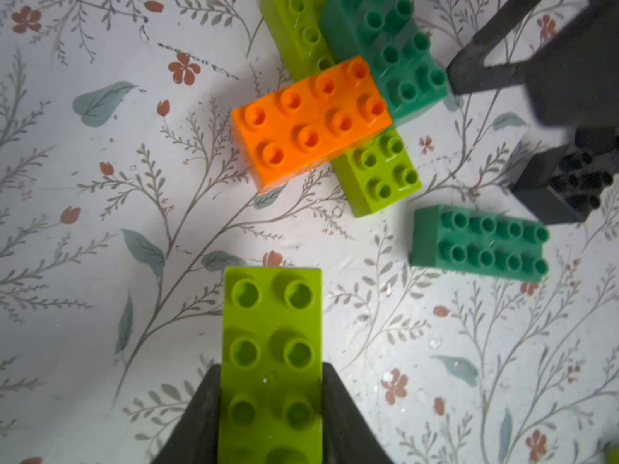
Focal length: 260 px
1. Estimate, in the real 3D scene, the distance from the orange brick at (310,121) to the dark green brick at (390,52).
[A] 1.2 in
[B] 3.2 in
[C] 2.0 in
[C] 2.0 in
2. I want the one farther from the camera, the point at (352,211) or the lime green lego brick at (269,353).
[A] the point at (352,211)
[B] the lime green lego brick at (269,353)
[A] the point at (352,211)
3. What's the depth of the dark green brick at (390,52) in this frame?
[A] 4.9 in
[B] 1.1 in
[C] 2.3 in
[A] 4.9 in
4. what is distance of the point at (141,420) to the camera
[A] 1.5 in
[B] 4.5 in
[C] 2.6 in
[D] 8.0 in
[B] 4.5 in
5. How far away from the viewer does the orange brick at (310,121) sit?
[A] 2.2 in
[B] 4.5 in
[B] 4.5 in
